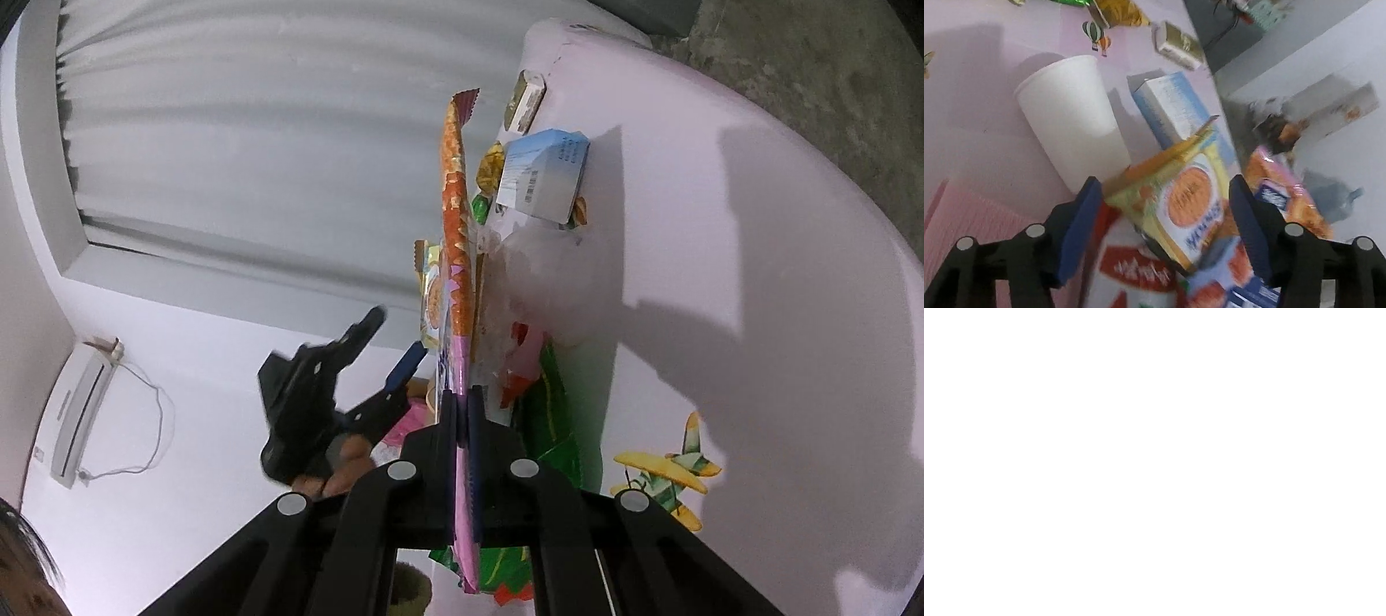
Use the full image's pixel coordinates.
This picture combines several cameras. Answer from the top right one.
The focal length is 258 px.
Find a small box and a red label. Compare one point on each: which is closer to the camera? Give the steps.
Small box: at (1178, 45), depth ~ 37.1 cm
Red label: at (1135, 268), depth ~ 13.6 cm
Compare the depths: 13.6 < 37.1
Closer: red label
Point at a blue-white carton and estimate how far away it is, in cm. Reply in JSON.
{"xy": [1178, 106], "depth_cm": 29.1}
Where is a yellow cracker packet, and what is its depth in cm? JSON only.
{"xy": [1182, 202], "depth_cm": 15.2}
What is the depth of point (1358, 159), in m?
1.308
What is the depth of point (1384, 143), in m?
1.185
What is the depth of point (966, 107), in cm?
16.0
